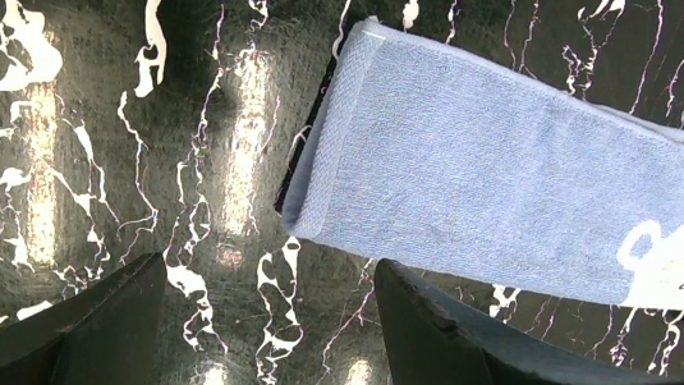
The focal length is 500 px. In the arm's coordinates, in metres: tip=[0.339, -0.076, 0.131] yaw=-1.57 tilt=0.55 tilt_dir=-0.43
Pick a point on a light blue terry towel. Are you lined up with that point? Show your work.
Light blue terry towel: at (444, 163)
Where the gripper would land: (214, 156)
Gap right in the picture: about 0.129 m
Gap up in the picture: about -0.008 m
Picture right, in the arm's axes = (cos(yaw), sin(yaw)) = (cos(-1.57), sin(-1.57)) = (0.001, -1.000)
Picture up, in the arm's axes = (-sin(yaw), cos(yaw)) = (1.000, 0.001)
Move = gap right * picture right + gap up * picture up = 0.129 * (0.001, -1.000) + (-0.008) * (1.000, 0.001) = (-0.008, -0.129) m
Goal = tip + move = (0.339, -0.076) + (-0.008, -0.129) = (0.331, -0.205) m
Length of the move = sqrt((-0.008)^2 + (-0.129)^2) = 0.129 m
Lined up (within 0.02 m)? 0.129 >= 0.02, so no
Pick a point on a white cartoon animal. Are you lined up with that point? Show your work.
White cartoon animal: at (656, 288)
Where the gripper would land: (214, 156)
Gap right in the picture: about 0.322 m
Gap up in the picture: about -0.114 m
Picture right, in the arm's axes = (cos(yaw), sin(yaw)) = (cos(-1.57), sin(-1.57)) = (0.001, -1.000)
Picture up, in the arm's axes = (-sin(yaw), cos(yaw)) = (1.000, 0.001)
Move = gap right * picture right + gap up * picture up = 0.322 * (0.001, -1.000) + (-0.114) * (1.000, 0.001) = (-0.114, -0.322) m
Goal = tip + move = (0.339, -0.076) + (-0.114, -0.322) = (0.225, -0.398) m
Length of the move = sqrt((-0.114)^2 + (-0.322)^2) = 0.342 m
Lined up (within 0.02 m)? 0.342 >= 0.02, so no
